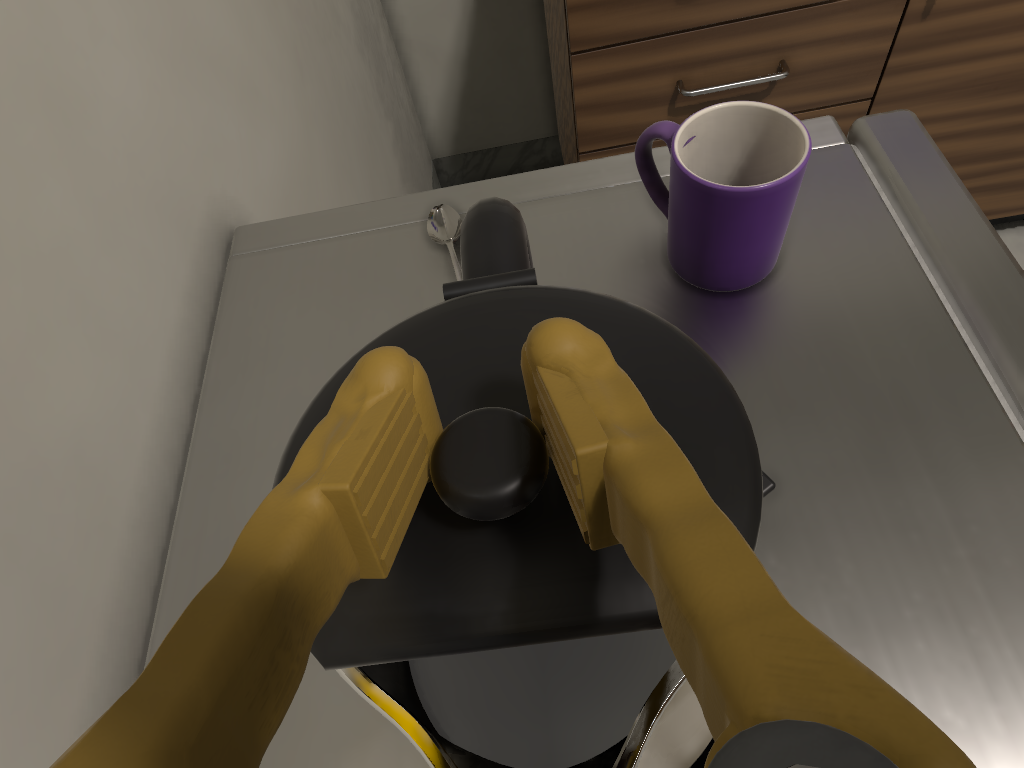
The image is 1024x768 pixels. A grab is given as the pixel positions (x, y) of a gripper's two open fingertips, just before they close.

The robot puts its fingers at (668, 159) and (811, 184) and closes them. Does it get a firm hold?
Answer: Yes

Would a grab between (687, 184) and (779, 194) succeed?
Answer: No

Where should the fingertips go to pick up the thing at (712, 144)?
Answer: [[661, 178], [810, 189]]

